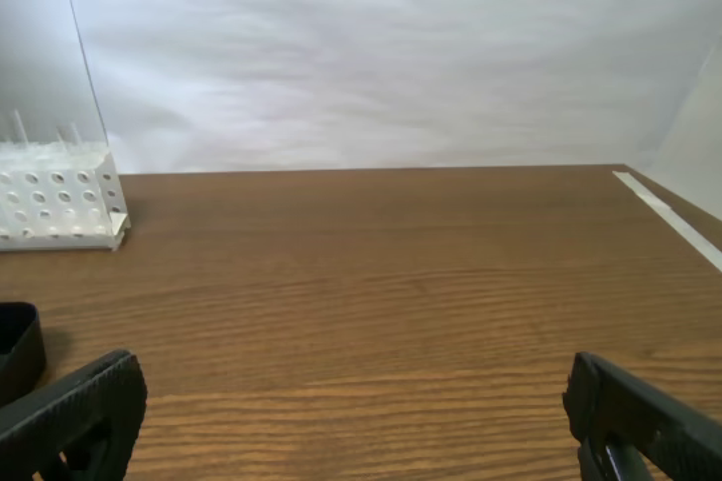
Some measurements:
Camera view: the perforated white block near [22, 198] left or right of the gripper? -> left
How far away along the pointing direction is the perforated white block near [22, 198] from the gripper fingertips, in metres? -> 0.270 metres
